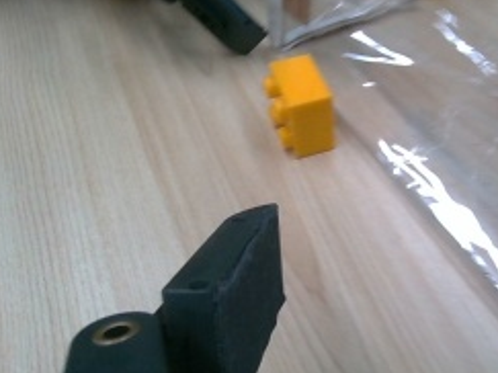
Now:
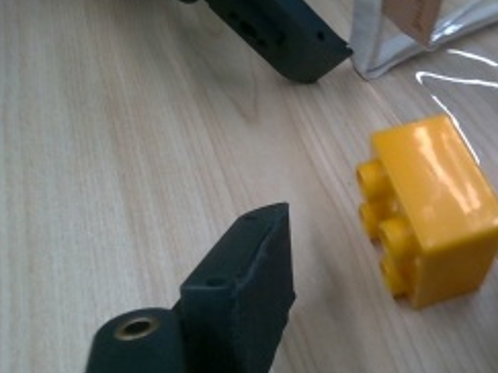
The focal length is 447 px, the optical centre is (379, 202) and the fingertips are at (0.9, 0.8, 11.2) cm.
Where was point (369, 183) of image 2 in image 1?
[268, 87]
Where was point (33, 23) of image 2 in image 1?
[61, 21]
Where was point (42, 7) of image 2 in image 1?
[65, 11]
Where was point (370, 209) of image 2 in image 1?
[272, 106]
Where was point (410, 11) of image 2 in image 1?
[296, 7]
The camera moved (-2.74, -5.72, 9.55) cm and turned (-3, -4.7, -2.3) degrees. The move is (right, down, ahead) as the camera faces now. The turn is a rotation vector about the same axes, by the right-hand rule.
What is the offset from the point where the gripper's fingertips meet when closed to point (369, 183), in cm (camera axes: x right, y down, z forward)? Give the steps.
Same point in image 1: (268, 87)
Lens distortion: small
Without the rotation = (268, 87) rotated by (3, 4.7, 2.3) degrees = (310, 60)
Disparity in y = 60 - 183 = -123 px
Pixels from centre = 60 - 202 = -142 px
Depth = (focal length * move down - pixels from centre * move ahead) / disparity = (447 * (-5.72) - (-142) * 9.55) / (-123) = (-2556.84 - (-1356.1)) / (-123) = -1200.74 / (-123) = 9.8 cm
Right of the camera = (x - centre x) * depth / focal length = (369 - 379) * 9.8 / 447 = -0.2 cm
Down from the camera = (y - centre y) * depth / focal length = (183 - 202) * 9.8 / 447 = -0.4 cm
Offset = (right, down, depth) - fingertips = (-0.2, -0.4, 9.8) - (0.9, 0.8, 11.2) = (-1.1, -1.2, -1.4) cm
Would the fingertips close on that exact spot? maybe
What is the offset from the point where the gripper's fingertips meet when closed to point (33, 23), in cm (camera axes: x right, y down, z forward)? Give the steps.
Same point in image 1: (61, 21)
Lens distortion: small
Without the rotation = (61, 21) rotated by (3, 4.7, 2.3) degrees = (114, -8)
Disparity in x = 114 - 33 = 81 px
Pixels from centre = 114 - 379 = -265 px
Depth = (focal length * move right - pixels from centre * move ahead) / disparity = (447 * (-2.74) - (-265) * 9.55) / 81 = (-1224.78 - (-2530.75)) / 81 = 1305.97 / 81 = 16.1 cm
Right of the camera ~ -12.6 cm
Down from the camera ~ -6.6 cm
Offset = (right, down, depth) - fingertips = (-12.6, -6.6, 16.1) - (0.9, 0.8, 11.2) = (-13.5, -7.4, 4.9) cm
Would the fingertips close on that exact spot? no
